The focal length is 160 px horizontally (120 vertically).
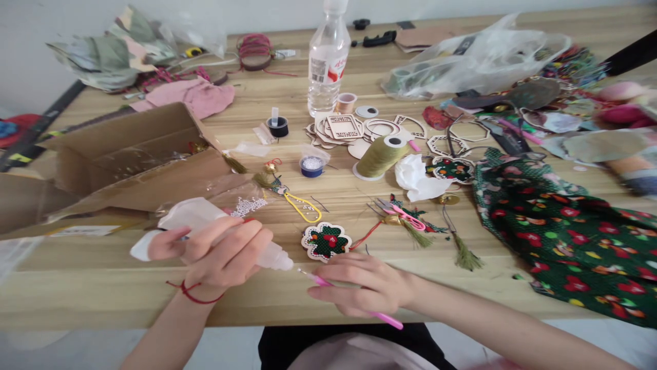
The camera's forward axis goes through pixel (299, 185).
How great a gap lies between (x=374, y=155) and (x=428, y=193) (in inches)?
5.57

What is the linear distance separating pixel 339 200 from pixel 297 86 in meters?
0.464

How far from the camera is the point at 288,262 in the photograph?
6.14 inches

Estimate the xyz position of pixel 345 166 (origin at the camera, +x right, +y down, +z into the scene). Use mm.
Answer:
(97, -54, 336)

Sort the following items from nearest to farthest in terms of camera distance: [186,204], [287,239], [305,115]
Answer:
1. [186,204]
2. [287,239]
3. [305,115]

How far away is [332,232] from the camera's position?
27.4 centimetres

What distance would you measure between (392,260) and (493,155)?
0.285 metres

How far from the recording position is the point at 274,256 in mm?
149

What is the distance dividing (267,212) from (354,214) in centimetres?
16.1

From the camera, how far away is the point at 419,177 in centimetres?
30.2

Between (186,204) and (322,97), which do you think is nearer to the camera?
(186,204)

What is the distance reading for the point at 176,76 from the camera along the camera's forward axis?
47.9 centimetres

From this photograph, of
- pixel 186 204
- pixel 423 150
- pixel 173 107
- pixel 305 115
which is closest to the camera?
pixel 186 204

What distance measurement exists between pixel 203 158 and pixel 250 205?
14.6cm

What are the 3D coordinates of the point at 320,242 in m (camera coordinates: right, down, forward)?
(0.036, 0.124, 0.269)

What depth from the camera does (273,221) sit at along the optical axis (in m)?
0.292

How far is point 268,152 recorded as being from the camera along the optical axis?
14.39 inches

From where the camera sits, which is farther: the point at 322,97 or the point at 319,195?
the point at 322,97

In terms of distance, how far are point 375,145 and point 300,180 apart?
0.519ft

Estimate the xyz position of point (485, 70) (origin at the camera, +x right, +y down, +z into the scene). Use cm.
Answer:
(39.0, -31.8, 33.5)

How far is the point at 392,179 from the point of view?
322 millimetres

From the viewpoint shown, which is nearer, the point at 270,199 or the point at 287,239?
the point at 287,239

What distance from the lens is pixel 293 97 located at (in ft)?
1.484
